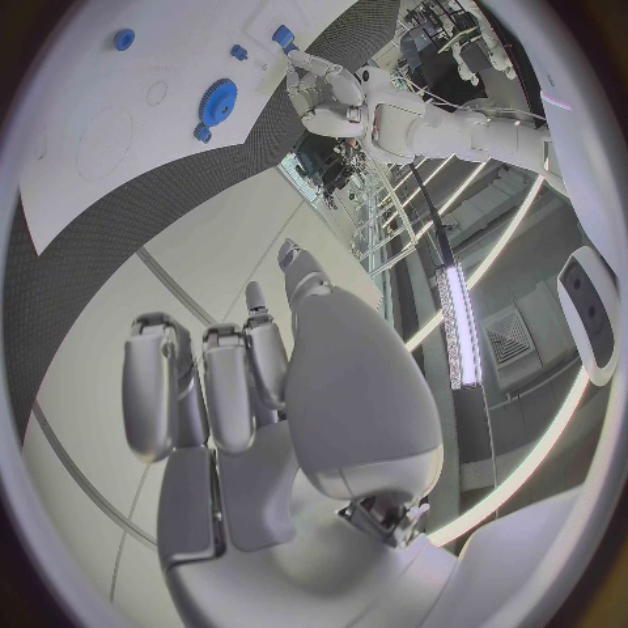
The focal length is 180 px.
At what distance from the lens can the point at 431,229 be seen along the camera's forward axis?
227.5cm

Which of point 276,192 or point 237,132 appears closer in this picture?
point 237,132

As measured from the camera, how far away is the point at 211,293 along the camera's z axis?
66.3 cm

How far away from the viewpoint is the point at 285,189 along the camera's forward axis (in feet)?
2.985

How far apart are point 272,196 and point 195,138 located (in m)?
0.740

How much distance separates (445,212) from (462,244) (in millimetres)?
630

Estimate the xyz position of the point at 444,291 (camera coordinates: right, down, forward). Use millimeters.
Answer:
(488, -65, 521)

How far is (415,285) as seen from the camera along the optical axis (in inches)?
82.96

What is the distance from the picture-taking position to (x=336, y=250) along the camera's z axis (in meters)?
1.093

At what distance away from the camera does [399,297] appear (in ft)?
7.129

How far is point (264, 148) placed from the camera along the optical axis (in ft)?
1.414

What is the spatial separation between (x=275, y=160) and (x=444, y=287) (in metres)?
0.757

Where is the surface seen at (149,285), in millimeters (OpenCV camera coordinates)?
(-582, -82, 493)

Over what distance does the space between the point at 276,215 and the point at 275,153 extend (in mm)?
336

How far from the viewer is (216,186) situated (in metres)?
0.358

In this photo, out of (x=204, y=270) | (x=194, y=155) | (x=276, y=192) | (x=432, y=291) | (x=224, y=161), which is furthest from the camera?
(x=432, y=291)

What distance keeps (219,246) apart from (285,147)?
43.3cm

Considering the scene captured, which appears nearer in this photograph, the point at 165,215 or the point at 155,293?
the point at 165,215

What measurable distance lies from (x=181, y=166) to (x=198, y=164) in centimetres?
4.3

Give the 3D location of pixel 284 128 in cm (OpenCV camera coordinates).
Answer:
(-7.1, -44.8, 42.1)

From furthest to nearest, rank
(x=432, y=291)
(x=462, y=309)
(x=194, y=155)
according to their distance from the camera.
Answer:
(x=432, y=291) → (x=462, y=309) → (x=194, y=155)

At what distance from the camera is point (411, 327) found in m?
1.912
